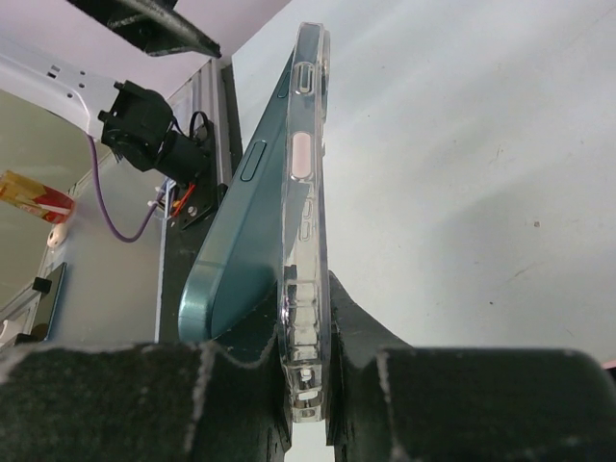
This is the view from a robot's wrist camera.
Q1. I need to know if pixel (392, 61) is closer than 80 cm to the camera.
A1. yes

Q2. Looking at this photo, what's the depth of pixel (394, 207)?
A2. around 33.1 cm

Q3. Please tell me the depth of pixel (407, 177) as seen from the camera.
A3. around 33.6 cm

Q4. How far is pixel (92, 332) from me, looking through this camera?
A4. around 55.9 cm

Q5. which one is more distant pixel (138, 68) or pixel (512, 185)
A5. pixel (138, 68)

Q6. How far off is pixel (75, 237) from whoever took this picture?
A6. around 78.0 cm

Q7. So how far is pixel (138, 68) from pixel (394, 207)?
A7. around 65.1 cm

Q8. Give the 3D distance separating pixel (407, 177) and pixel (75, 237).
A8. around 73.3 cm

